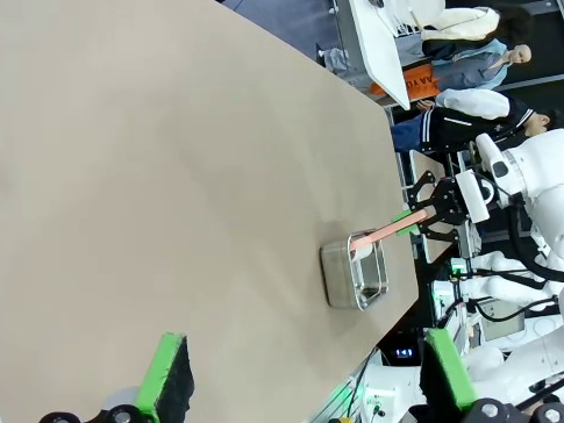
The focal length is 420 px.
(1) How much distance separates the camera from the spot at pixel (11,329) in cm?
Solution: 24.1 cm.
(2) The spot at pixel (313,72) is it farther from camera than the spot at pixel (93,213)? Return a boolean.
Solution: True
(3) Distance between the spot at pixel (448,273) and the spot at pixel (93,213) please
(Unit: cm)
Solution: 239.9 cm.
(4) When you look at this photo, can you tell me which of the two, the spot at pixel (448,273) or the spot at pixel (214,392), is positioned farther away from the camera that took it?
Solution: The spot at pixel (448,273).
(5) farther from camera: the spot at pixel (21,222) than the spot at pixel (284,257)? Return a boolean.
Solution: False
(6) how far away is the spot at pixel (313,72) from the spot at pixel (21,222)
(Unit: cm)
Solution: 64.6 cm.
